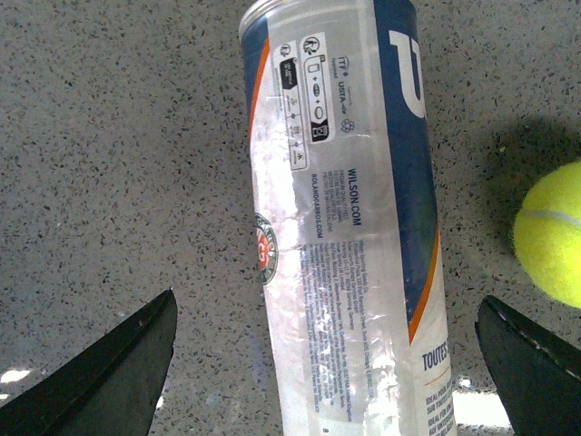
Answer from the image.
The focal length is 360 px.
Q: After a pan to centre the ball that stops halfway, on which side of centre does the ball remain, left or right?
A: Right.
Q: To bring the ball and the gripper together by moving only the ball, which way should it go in the camera view: left or right?
A: Left.
